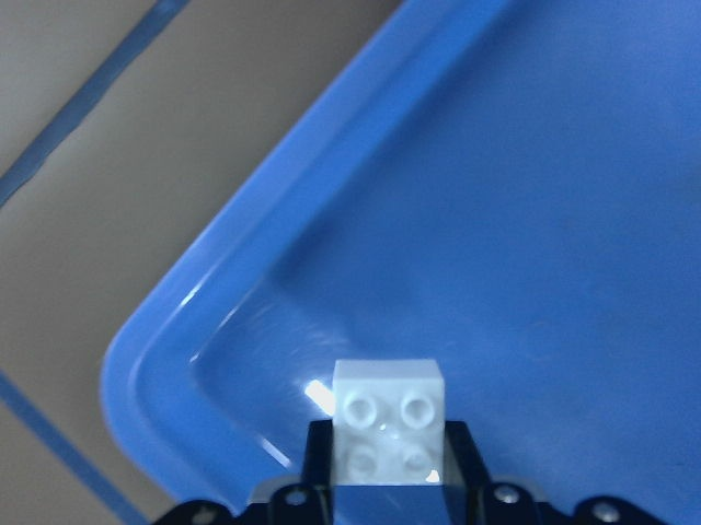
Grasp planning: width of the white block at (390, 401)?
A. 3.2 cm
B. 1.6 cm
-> A. 3.2 cm
